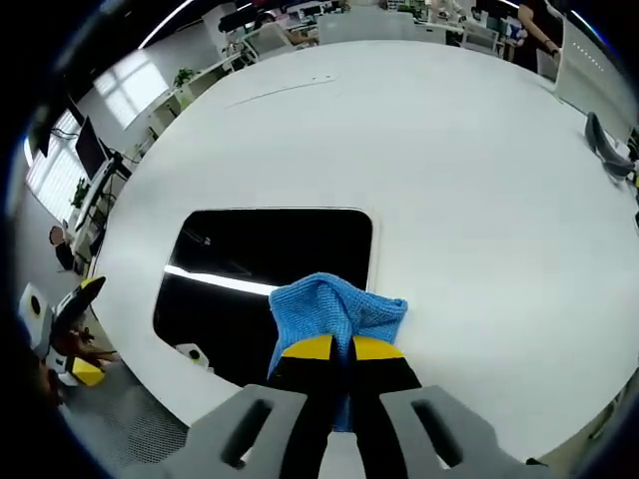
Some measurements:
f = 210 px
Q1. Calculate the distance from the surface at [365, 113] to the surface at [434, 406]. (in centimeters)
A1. I'd say 30.9 centimeters.

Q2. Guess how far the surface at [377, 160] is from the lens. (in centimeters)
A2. 20.0 centimeters.

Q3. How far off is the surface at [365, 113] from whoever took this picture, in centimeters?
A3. Close to 24.8 centimeters.

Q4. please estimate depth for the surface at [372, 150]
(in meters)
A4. 0.209 meters.

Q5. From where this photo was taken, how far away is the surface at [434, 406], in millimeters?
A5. 47 millimeters, roughly.

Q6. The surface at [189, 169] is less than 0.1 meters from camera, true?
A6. no

